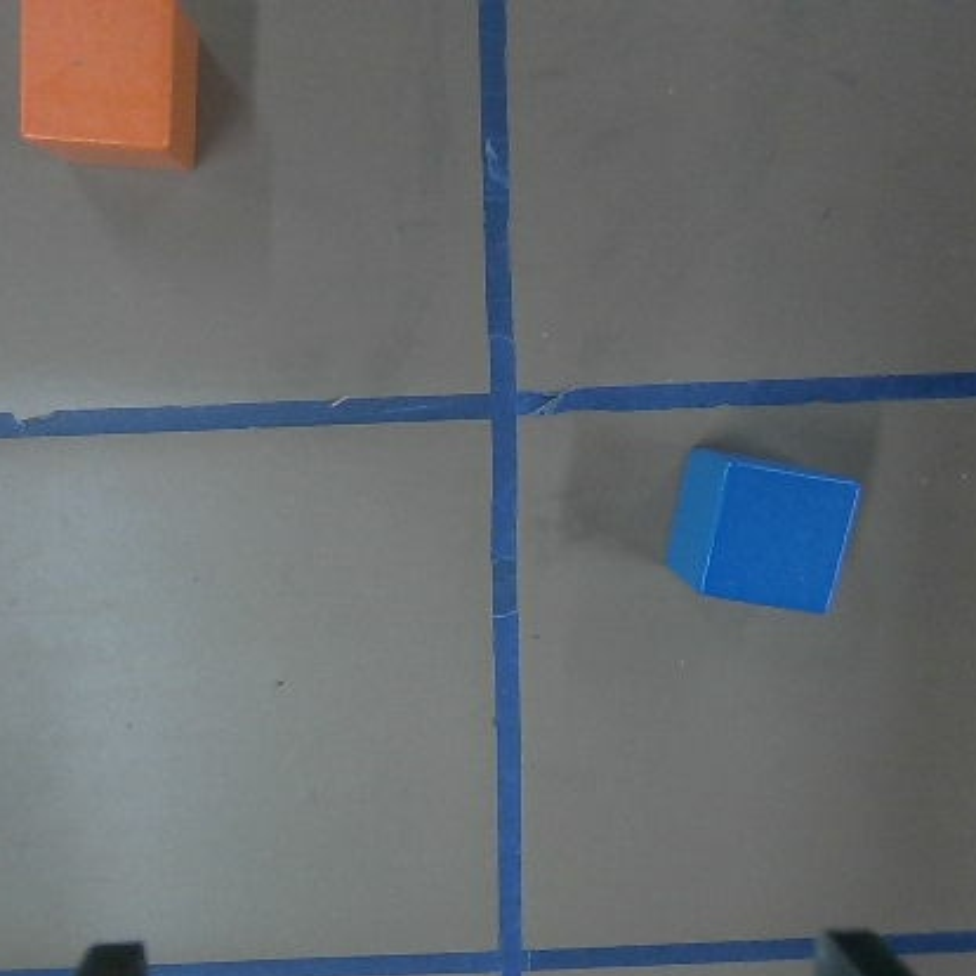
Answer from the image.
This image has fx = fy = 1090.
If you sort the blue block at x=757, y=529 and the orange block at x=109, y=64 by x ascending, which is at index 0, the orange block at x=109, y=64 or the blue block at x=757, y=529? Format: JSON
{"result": "the orange block"}
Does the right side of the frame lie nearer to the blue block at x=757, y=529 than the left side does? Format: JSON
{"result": "yes"}
